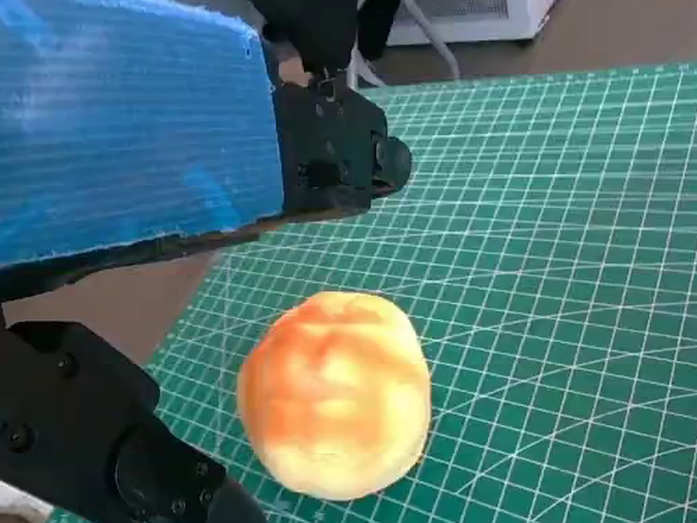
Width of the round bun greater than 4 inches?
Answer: no
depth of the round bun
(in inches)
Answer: approx. 7.1 inches
